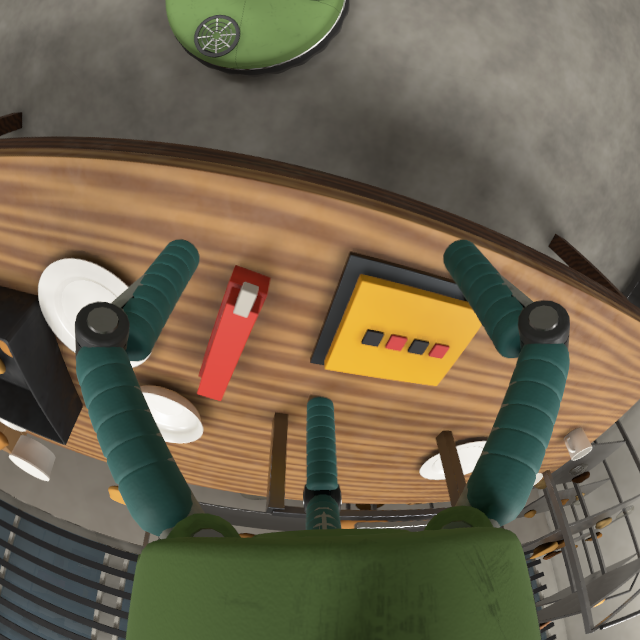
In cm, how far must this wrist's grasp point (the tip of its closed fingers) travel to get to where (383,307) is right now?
34.1

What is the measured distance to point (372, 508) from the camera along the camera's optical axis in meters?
1.862

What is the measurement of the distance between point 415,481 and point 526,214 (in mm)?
1240

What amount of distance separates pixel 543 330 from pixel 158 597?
0.295 feet

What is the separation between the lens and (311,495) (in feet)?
0.419

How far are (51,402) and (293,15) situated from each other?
114.8 cm

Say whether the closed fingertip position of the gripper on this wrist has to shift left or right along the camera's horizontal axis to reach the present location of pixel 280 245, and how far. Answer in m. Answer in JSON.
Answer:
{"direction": "left", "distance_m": 0.055}

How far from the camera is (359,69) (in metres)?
0.910

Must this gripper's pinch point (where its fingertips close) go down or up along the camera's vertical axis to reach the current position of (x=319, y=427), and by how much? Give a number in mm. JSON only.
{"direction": "down", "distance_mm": 52}

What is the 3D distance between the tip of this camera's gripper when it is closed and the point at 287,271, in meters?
0.350

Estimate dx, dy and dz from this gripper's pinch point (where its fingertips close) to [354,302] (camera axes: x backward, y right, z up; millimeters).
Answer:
(-322, 47, 22)

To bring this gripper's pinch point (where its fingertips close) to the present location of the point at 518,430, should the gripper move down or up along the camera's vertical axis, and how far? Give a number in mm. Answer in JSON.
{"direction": "down", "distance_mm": 24}

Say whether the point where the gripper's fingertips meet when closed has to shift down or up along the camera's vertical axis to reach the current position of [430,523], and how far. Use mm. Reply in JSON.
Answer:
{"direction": "down", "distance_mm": 40}

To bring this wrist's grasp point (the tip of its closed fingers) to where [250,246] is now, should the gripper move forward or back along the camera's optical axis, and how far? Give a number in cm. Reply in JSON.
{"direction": "forward", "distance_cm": 31.2}

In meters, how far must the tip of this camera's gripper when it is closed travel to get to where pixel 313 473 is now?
0.069

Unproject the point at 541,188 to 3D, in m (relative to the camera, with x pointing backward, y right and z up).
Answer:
(-1.166, 1.001, 0.594)

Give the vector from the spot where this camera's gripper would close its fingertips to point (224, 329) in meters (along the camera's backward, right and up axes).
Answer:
(-0.296, -0.128, -0.015)

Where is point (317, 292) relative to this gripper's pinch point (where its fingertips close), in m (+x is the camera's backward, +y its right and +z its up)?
(-0.365, -0.004, 0.039)

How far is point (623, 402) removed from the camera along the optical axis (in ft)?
2.652

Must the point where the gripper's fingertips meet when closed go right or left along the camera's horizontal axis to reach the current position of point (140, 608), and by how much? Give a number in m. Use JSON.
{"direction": "left", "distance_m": 0.027}
